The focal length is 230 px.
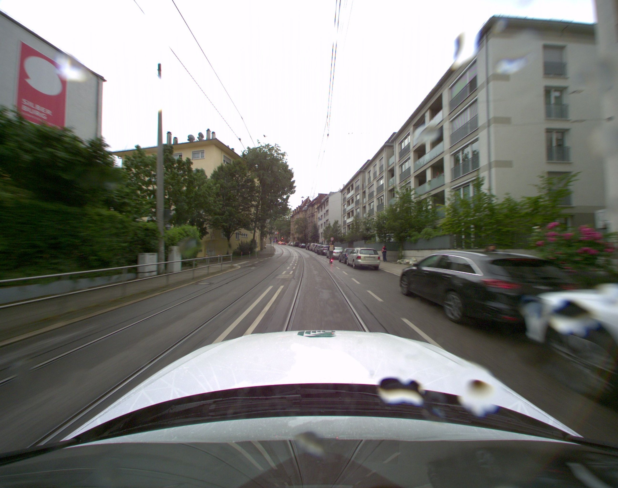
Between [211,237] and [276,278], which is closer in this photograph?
[276,278]

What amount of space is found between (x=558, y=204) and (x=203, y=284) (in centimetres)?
2146

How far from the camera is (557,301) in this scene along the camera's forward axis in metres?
2.73

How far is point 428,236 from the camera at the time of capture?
16.3 meters

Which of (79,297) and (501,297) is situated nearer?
(501,297)

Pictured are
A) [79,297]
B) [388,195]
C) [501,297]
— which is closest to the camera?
[501,297]

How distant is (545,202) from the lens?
14.7 meters

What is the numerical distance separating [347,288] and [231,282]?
492 cm

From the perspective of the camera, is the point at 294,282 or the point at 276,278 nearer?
the point at 294,282

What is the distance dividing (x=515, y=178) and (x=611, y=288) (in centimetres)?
1597

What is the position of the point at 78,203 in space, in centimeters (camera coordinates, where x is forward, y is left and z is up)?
(813, 826, 135)

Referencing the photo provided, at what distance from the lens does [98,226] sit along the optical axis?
828cm

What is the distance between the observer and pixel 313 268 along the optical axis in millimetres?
15298

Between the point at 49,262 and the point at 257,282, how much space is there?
6.36 metres

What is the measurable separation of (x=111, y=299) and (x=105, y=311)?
118cm

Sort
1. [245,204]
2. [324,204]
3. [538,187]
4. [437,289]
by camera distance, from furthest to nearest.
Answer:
[324,204], [245,204], [538,187], [437,289]

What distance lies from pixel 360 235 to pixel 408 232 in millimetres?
15165

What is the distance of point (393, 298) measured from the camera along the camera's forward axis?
6.84m

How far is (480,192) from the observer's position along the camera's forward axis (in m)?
14.0

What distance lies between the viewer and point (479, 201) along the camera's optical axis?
14072mm

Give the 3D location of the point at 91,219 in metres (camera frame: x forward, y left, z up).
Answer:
(8.01, 7.67, 0.79)

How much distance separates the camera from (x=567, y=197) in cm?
1499

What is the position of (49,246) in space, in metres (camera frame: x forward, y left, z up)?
(7.02, 8.01, -0.13)
